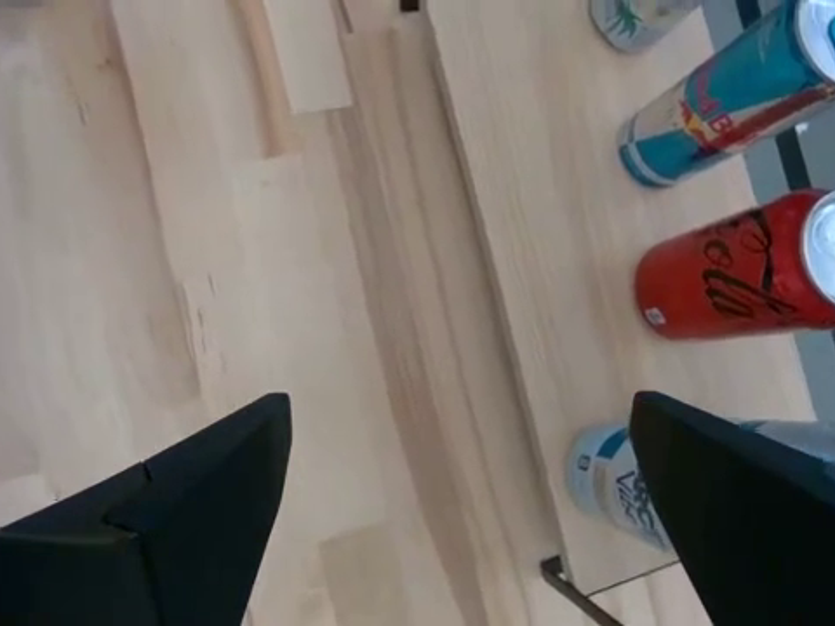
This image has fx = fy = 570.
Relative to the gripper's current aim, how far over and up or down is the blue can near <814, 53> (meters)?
Right: 0.159m, then up: 0.077m
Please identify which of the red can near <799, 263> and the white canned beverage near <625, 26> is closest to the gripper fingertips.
The red can
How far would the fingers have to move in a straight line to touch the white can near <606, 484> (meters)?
0.214m
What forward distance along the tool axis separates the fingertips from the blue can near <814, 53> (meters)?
0.165m
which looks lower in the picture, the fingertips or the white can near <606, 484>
The white can near <606, 484>
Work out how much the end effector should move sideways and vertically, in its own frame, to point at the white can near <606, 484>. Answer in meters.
Right: 0.089m, then down: 0.128m
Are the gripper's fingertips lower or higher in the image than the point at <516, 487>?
Higher
